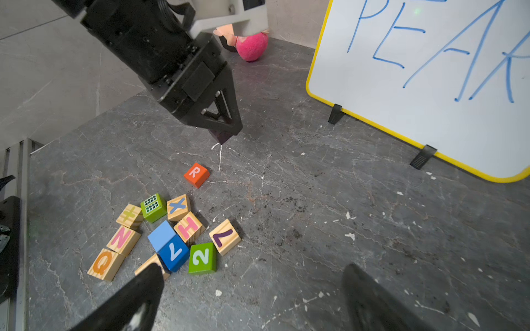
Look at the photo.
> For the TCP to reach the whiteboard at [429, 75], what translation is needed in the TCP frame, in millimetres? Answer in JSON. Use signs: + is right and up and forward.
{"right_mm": 217, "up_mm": 79, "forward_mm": 195}
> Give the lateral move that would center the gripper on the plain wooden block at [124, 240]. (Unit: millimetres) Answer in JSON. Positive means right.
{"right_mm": -181}
